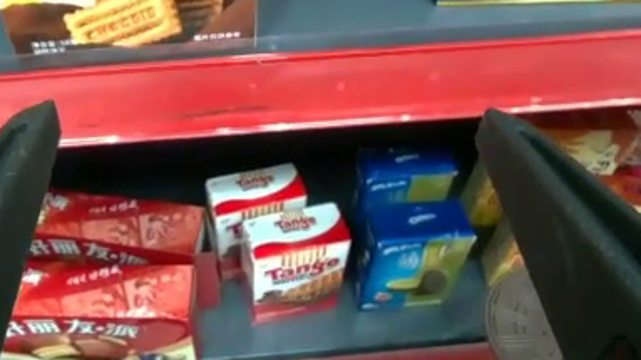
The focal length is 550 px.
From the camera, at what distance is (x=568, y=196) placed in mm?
102

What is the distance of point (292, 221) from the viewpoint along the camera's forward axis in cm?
53.5

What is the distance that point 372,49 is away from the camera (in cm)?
27.7

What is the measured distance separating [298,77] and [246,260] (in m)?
0.311

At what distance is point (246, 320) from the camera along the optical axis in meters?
0.599

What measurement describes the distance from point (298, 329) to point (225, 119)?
15.10 inches

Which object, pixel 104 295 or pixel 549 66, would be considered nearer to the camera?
pixel 549 66

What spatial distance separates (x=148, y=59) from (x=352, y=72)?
10.1cm

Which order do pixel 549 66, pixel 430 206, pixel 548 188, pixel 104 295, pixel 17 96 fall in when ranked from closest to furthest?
pixel 548 188 → pixel 17 96 → pixel 549 66 → pixel 104 295 → pixel 430 206

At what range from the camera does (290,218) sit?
1.757 feet

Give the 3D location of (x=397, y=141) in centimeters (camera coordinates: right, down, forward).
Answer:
(9.1, -4.8, 69.3)

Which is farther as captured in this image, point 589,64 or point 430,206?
point 430,206

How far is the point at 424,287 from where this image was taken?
61.1 cm

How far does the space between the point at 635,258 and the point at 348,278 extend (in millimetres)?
555

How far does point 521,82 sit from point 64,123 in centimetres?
23.3

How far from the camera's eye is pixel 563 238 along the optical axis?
0.101m

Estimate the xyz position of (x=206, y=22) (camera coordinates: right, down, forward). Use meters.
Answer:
(-0.052, -0.072, 0.242)

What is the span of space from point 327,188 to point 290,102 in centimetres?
40.8

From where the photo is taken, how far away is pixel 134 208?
0.544 metres

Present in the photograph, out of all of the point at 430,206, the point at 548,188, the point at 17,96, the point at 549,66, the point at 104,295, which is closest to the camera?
the point at 548,188

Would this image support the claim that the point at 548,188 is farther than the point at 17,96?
No

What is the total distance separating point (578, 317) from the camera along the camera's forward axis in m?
0.099

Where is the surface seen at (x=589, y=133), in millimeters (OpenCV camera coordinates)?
(276, -51, 617)
